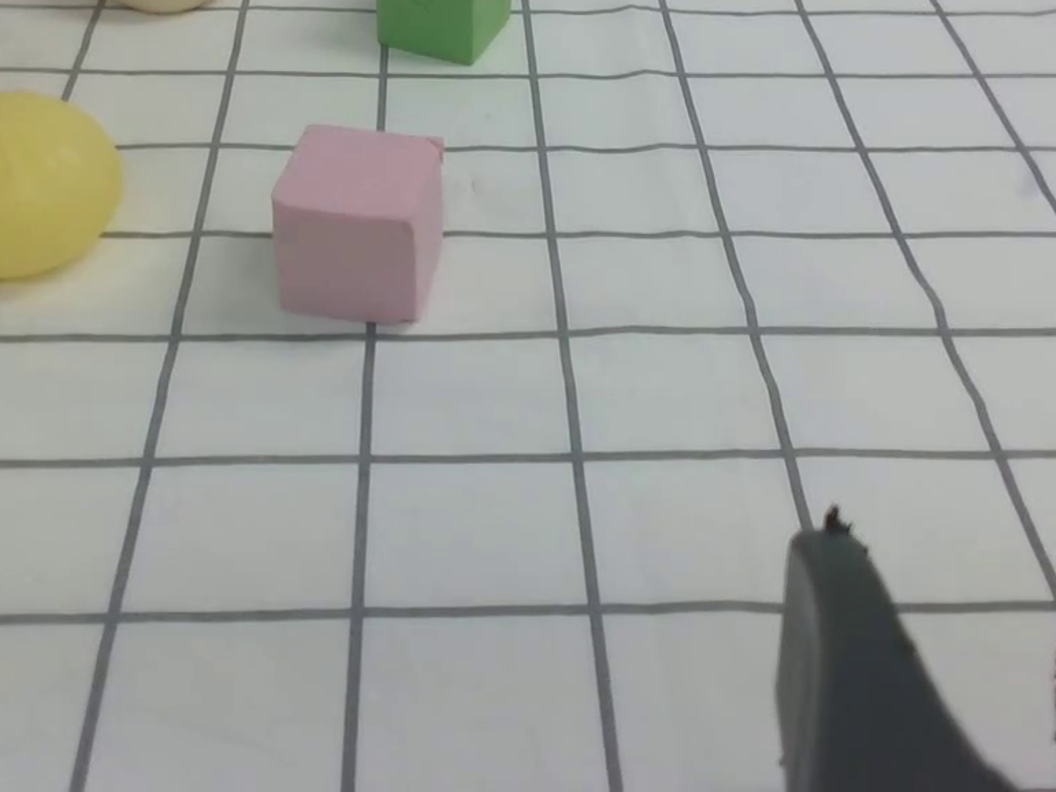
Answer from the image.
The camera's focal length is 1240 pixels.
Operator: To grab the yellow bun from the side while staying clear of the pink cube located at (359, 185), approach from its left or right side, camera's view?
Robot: left
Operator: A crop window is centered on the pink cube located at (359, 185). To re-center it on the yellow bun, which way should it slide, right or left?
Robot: left
